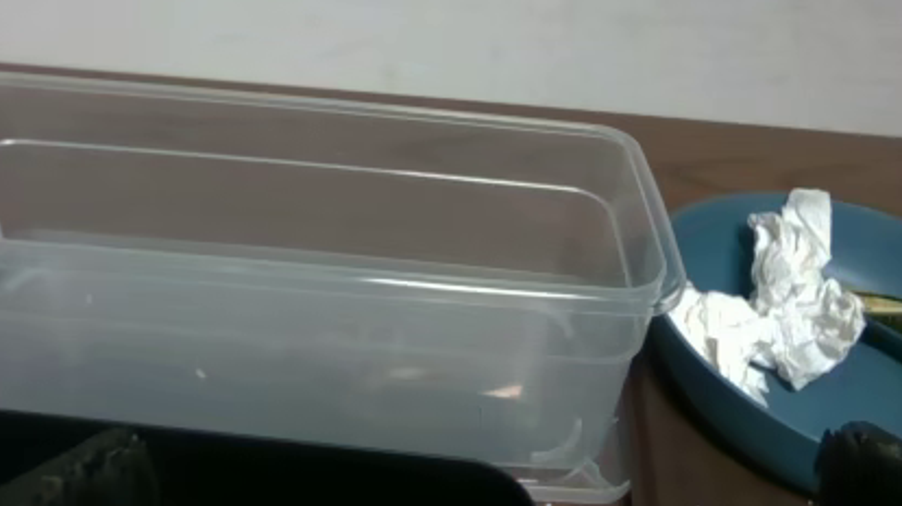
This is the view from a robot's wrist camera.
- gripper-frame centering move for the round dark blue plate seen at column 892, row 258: Right: 22.8 cm, down: 12.2 cm
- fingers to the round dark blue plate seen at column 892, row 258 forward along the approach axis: 27.0 cm
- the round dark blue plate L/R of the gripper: Right
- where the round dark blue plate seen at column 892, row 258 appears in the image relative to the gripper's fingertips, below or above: Above
